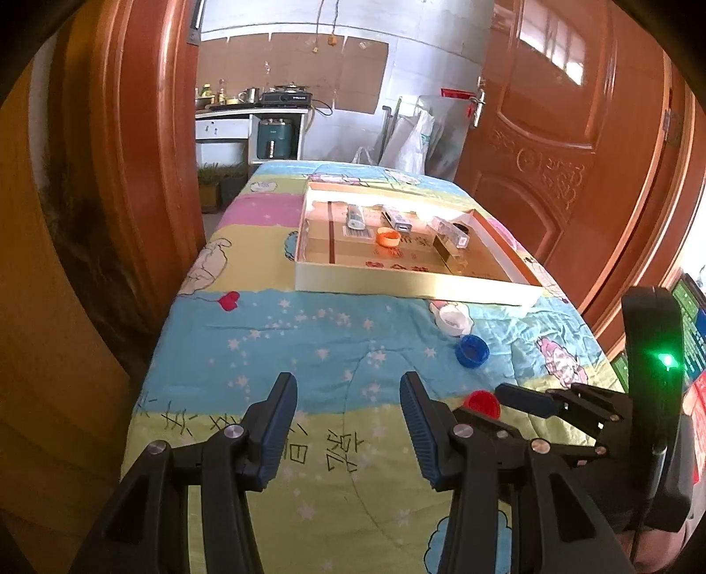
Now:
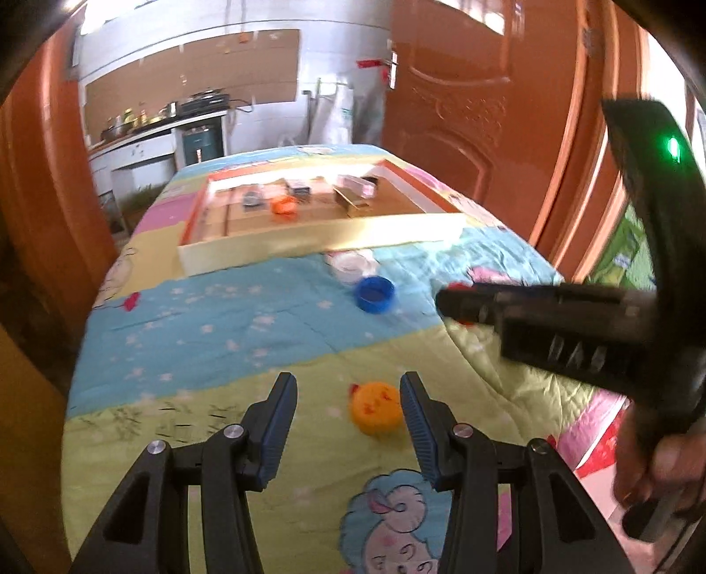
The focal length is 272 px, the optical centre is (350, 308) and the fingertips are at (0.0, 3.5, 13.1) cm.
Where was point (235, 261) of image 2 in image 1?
[346, 288]
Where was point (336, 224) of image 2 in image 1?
[443, 277]
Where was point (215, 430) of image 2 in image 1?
[331, 454]
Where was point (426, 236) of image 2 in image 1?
[508, 300]
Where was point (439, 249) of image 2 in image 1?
[518, 315]
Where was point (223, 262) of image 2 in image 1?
[334, 286]
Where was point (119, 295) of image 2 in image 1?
[213, 289]
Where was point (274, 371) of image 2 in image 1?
[386, 407]
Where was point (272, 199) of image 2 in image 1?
[375, 228]
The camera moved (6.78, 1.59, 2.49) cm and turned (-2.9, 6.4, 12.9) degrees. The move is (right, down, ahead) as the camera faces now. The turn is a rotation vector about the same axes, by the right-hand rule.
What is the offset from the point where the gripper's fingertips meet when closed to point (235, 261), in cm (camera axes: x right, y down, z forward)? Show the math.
In image 1: (346, 288)
Lens distortion: too large to triangulate
Estimated depth ≈ 22.9 cm
Right of the camera ≈ -10.5 cm
Down from the camera ≈ -4.4 cm
From the fingertips = (right, down, depth) - fingertips = (-10.5, -4.4, 22.9) - (0.0, 3.5, 13.1) = (-10.5, -7.9, 9.8) cm
Between the fingers? no
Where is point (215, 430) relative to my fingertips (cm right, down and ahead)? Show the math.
In image 1: (331, 454)
Lens distortion: too large to triangulate
Estimated depth ≈ 12.9 cm
Right of the camera ≈ -7.7 cm
Down from the camera ≈ 6.9 cm
From the fingertips = (right, down, depth) - fingertips = (-7.7, 6.9, 12.9) - (0.0, 3.5, 13.1) = (-7.7, 3.4, -0.2) cm
Between the fingers? no
